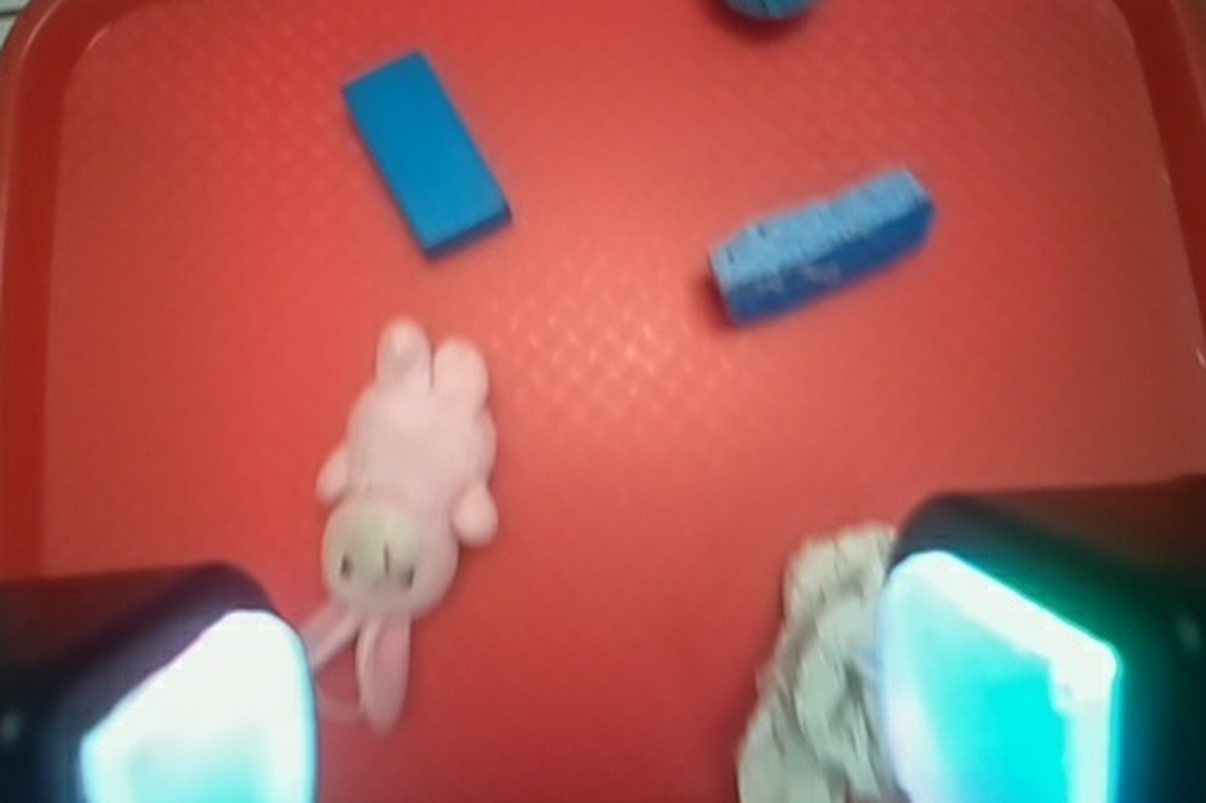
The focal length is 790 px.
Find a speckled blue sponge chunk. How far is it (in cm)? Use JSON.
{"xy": [823, 243], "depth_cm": 22.9}
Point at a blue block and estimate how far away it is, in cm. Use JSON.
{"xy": [425, 152], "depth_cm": 24.1}
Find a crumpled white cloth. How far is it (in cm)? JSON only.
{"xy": [818, 710], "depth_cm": 20.5}
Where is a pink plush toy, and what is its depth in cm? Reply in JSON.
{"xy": [411, 499], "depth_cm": 20.9}
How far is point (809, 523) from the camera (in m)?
0.24
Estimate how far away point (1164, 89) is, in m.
0.27
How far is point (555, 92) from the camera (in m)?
0.26
